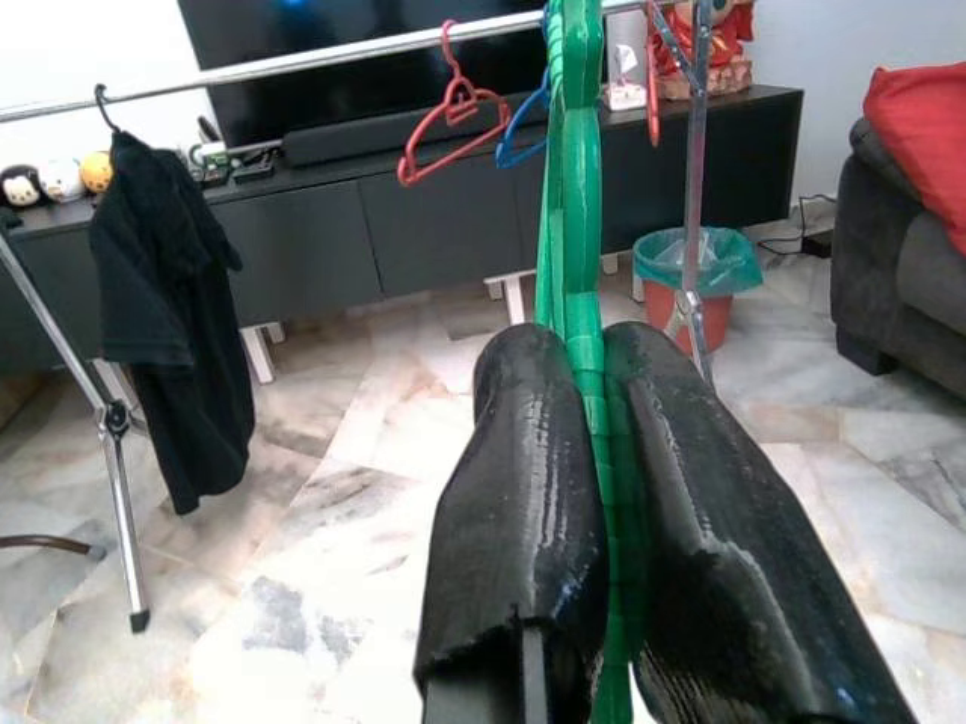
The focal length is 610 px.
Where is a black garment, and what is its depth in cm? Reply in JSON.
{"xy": [162, 249], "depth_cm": 90.5}
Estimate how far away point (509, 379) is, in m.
0.08
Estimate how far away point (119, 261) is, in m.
0.83
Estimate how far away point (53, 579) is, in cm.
116.3
